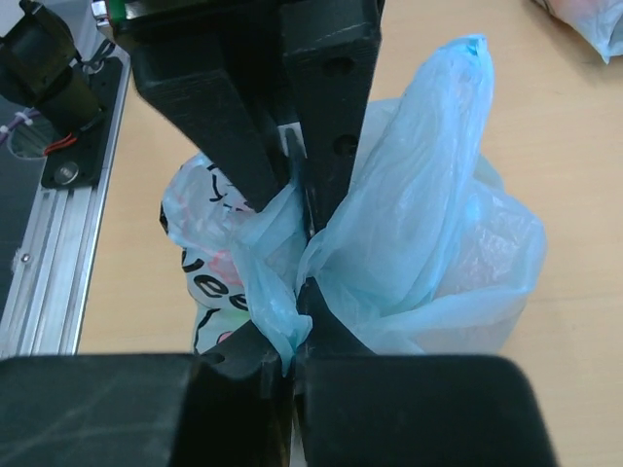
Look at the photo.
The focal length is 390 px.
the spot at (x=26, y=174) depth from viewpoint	46.3 centimeters.
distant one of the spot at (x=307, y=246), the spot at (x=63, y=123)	The spot at (x=63, y=123).
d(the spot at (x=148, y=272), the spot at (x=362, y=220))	30.8 centimeters.
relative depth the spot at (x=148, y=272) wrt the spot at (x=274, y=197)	25.1 centimeters.
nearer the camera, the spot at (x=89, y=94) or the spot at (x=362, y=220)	The spot at (x=362, y=220).
